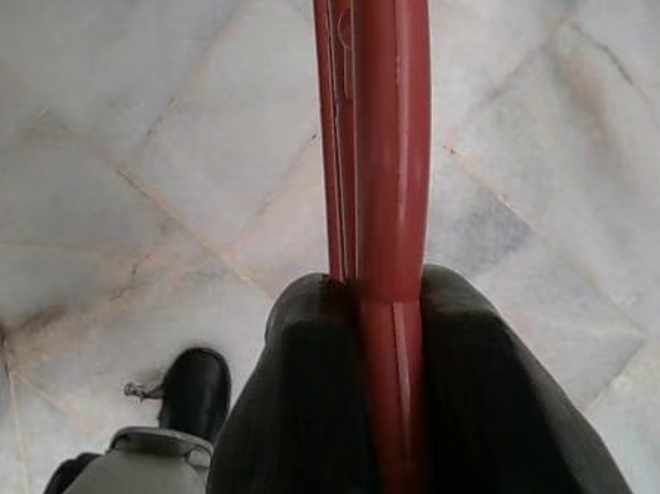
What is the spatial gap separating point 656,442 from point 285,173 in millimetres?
511

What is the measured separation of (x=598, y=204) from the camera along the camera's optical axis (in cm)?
68.9

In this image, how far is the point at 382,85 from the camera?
0.228ft

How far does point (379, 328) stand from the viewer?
0.070 m

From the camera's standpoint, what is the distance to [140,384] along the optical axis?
24.02 inches

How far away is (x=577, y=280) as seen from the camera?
685mm

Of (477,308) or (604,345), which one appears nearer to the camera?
(477,308)

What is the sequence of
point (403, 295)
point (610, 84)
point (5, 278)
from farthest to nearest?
point (610, 84) > point (5, 278) > point (403, 295)

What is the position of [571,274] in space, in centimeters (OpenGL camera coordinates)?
(26.2, -3.1, -68.4)

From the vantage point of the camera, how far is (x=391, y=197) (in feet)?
0.229

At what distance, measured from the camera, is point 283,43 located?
0.630 meters

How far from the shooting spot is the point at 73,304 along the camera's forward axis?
60.0 centimetres

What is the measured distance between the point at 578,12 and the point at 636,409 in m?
0.443

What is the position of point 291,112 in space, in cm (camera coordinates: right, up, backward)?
(-4.2, 14.1, -63.2)

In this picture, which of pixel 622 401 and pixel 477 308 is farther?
pixel 622 401

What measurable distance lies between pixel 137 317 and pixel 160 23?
0.307 meters

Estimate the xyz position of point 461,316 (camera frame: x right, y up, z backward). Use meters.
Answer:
(0.015, -0.008, -0.072)

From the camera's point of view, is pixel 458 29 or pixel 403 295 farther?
pixel 458 29

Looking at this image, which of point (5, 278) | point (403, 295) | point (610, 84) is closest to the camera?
point (403, 295)

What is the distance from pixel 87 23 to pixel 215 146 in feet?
0.597

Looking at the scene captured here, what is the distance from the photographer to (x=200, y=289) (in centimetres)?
61.9

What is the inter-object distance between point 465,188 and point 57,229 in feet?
1.421

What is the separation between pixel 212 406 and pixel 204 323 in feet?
0.286
